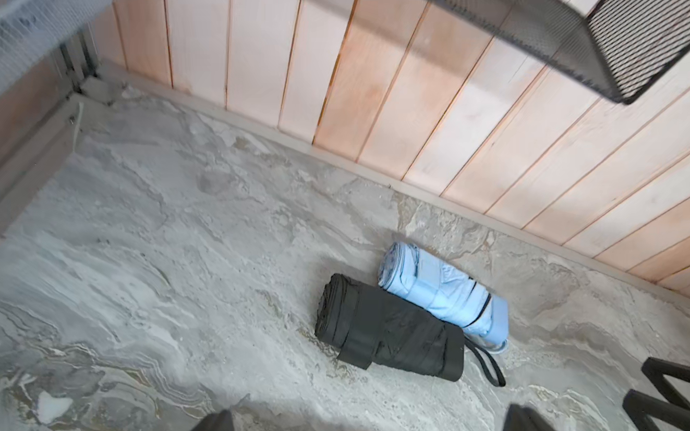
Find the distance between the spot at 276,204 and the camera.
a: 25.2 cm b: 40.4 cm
b

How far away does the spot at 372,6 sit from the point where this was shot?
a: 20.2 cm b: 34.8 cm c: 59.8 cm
b

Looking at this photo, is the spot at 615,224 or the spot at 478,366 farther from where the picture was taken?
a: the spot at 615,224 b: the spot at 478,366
a

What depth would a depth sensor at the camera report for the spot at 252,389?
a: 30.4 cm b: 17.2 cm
a

